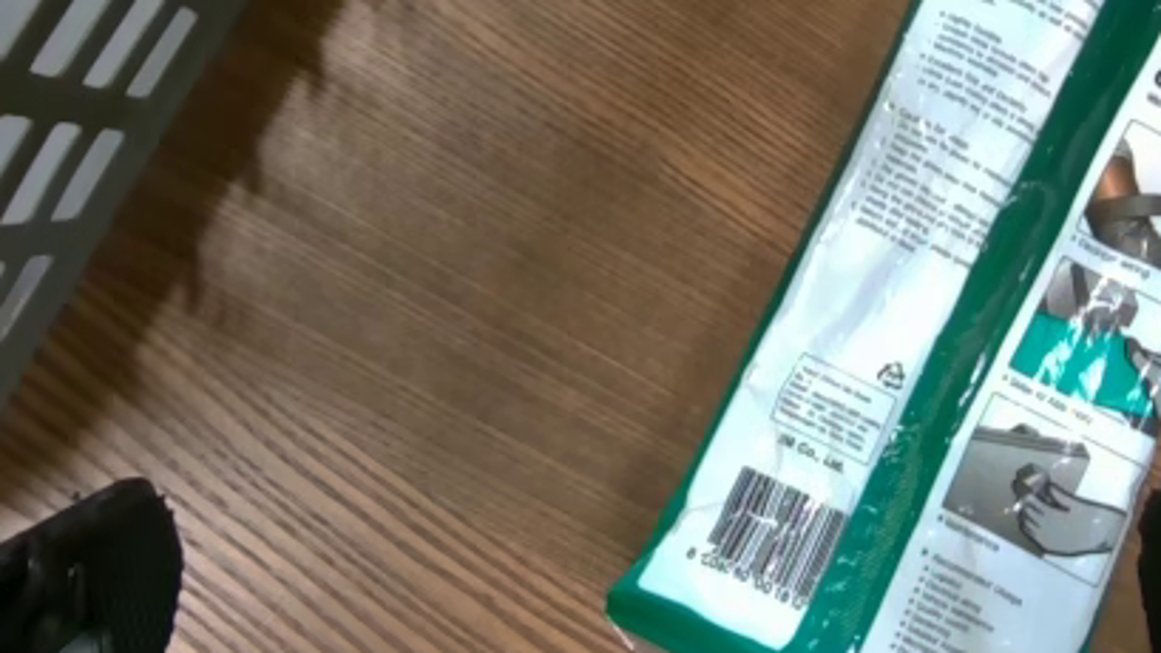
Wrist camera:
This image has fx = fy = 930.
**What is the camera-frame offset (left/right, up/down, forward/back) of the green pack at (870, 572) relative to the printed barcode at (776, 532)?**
1.1 inches right / 0.5 inches down / 0.1 inches forward

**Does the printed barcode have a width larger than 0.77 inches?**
yes

